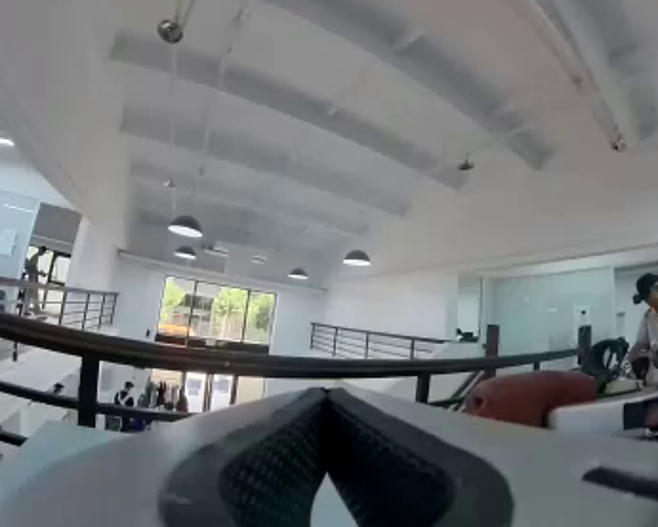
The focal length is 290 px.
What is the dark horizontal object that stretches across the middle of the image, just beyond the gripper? A metal railing
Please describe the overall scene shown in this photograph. The photograph shows the interior of a bright building with white walls and a high ceiling crossed by beams, viewed from a raised level. Dome-shaped lamps hang from the ceiling, and a large window in the background looks out on greenery. Several people are visible on different levels, and part of a gripper fills the bottom of the frame.
If I'm looking through this camera, how far away is the surface at 370,207? No need to be exact. I'd say 5.3 meters.
Which one is closer to the lens, the surface at 388,287 or the surface at 229,29, in this image? Should be the surface at 229,29.
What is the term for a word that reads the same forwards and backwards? A word that reads the same in both directions is called a palindrome.
Can you tell how far the surface at 407,81 is from the camera? No need to be exact. Around 2.8 meters.
Depth to the point at 534,396, please. No need to be exact. Around 0.2 meters.
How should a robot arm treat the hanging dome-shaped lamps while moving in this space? Avoid touching or striking them
